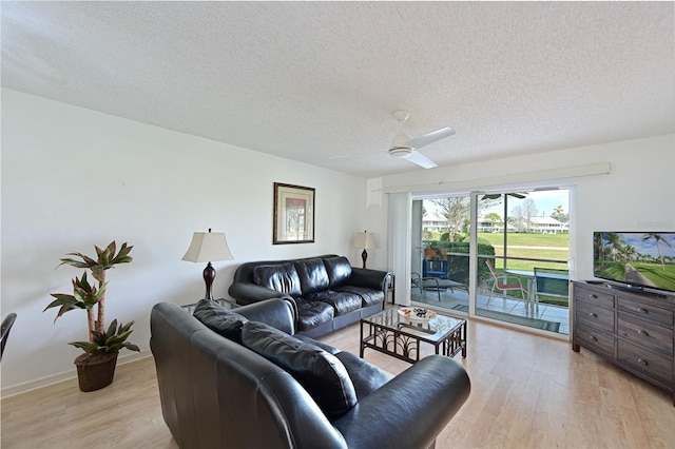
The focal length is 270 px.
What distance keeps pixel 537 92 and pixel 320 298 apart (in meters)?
2.89

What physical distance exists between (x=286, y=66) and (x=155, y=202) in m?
2.03

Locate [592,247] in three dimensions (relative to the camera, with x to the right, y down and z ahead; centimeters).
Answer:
(295, 26, 313)

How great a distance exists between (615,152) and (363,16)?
3431 millimetres

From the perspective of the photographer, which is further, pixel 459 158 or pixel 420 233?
pixel 420 233

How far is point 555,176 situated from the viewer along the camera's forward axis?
332 centimetres

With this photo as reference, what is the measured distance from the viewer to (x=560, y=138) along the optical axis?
2.93 metres

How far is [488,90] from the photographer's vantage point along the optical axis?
1.95 m

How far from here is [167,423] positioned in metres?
1.68

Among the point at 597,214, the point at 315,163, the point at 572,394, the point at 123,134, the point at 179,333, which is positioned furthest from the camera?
the point at 315,163

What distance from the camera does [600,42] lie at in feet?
4.72

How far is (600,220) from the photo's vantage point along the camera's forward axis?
3090 mm

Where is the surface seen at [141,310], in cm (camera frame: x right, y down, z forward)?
(-194, 85, 268)

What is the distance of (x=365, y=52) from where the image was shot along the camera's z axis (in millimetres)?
1553

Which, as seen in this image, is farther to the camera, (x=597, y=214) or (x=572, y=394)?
(x=597, y=214)

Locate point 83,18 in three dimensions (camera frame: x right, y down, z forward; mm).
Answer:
(-1267, -1030, 1351)

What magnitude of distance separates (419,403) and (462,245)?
3.59m

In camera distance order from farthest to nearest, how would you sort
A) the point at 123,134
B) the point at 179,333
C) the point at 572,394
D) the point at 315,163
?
the point at 315,163 > the point at 123,134 > the point at 572,394 > the point at 179,333

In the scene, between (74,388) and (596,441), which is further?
(74,388)

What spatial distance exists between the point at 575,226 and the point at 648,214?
0.60 m

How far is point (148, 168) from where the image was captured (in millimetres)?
2734

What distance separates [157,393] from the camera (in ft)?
7.10

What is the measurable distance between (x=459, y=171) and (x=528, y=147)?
997 millimetres
